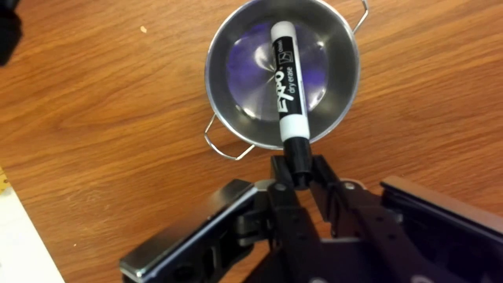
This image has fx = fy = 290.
The estimated width of the marker is 1.7 centimeters.
From the lens, the marker is about 17.2 centimeters away.
